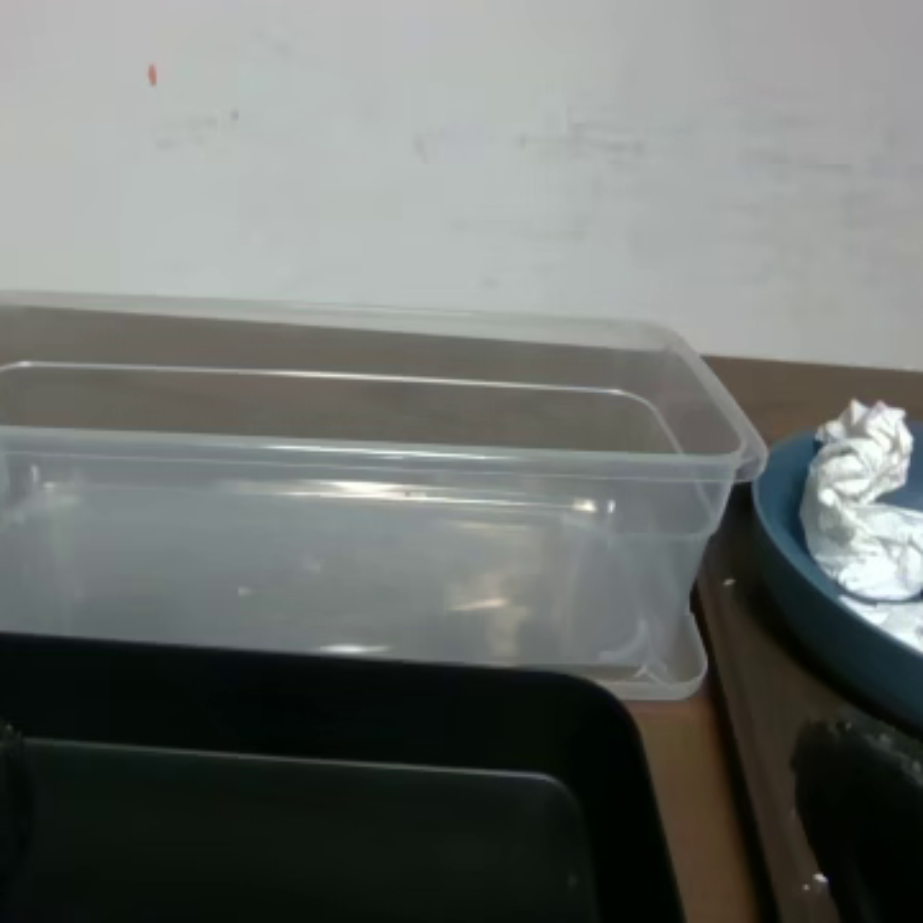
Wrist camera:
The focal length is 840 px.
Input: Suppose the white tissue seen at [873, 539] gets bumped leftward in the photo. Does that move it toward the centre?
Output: Yes
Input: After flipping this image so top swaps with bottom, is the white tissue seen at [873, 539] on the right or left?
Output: Right
